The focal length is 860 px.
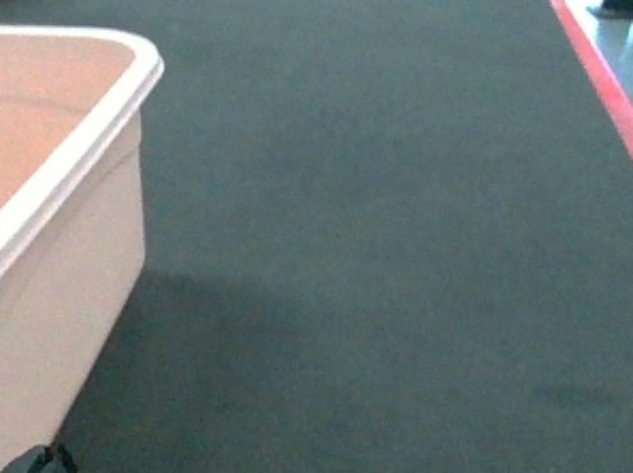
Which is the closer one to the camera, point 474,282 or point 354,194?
point 474,282

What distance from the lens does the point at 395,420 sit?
433mm

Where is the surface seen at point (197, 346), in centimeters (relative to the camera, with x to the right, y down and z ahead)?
(-6.9, 6.4, 49.0)

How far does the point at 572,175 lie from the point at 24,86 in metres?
0.437

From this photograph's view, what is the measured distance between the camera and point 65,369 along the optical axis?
16.28 inches

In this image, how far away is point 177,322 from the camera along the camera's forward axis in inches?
20.09

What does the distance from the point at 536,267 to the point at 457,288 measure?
0.063 meters

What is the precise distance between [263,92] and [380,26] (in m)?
0.286

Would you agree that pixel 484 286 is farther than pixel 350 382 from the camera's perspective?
Yes

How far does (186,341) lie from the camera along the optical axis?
494 mm

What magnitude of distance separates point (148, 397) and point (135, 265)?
101 mm

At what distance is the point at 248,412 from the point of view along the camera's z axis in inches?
17.25

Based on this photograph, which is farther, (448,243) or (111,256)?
(448,243)

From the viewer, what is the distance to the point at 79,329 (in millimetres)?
429

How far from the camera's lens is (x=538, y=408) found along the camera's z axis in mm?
441

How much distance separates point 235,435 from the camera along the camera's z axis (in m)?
0.423

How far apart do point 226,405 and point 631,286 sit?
0.281 metres

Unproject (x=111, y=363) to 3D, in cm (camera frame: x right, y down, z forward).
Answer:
(-11.4, 7.1, 47.4)

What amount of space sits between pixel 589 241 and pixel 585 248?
0.041ft

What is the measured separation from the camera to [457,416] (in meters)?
0.437

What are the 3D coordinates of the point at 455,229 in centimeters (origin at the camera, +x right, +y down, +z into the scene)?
(10.2, -0.5, 62.7)

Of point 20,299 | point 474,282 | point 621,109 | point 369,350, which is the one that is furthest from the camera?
point 621,109

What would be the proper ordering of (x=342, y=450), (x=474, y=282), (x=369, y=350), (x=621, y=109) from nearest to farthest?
(x=342, y=450) < (x=369, y=350) < (x=474, y=282) < (x=621, y=109)
